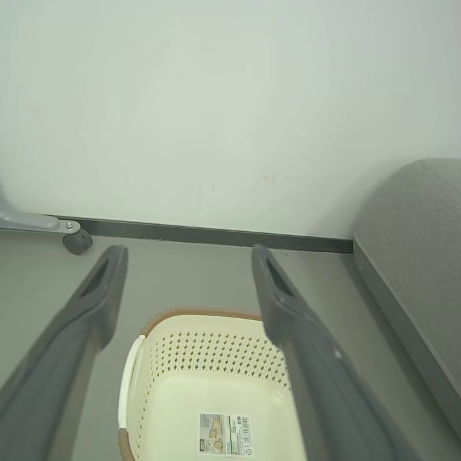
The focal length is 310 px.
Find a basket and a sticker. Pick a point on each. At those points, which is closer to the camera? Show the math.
Basket: pixel (206, 396), depth ≈ 52.0 cm
Sticker: pixel (226, 439), depth ≈ 47.2 cm
Comparison: 47.2 < 52.0
Closer to the camera: sticker
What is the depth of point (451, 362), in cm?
46.9
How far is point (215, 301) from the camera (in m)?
0.676
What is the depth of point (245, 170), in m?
0.695
